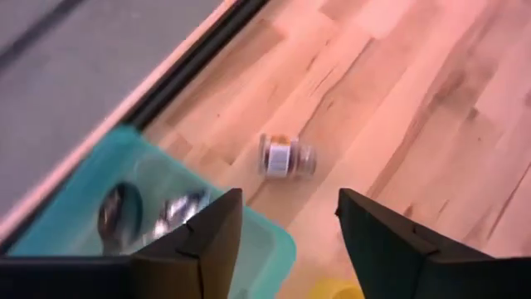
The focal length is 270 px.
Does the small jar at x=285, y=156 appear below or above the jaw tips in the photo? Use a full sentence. The small jar at x=285, y=156 appears above the jaw tips in the photo.
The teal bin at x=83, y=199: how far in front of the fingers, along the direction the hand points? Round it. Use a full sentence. Looking down the gripper's axis, the fingertips are behind the teal bin at x=83, y=199 by 14 centimeters.
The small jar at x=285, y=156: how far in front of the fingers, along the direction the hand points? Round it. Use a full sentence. Looking down the gripper's axis, the fingertips are behind the small jar at x=285, y=156 by 14 centimeters.
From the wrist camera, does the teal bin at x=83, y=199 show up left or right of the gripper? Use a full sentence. With the gripper as reference, the teal bin at x=83, y=199 sits to the left.
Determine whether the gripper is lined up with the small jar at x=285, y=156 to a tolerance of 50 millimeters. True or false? true
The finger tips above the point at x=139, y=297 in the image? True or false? True.
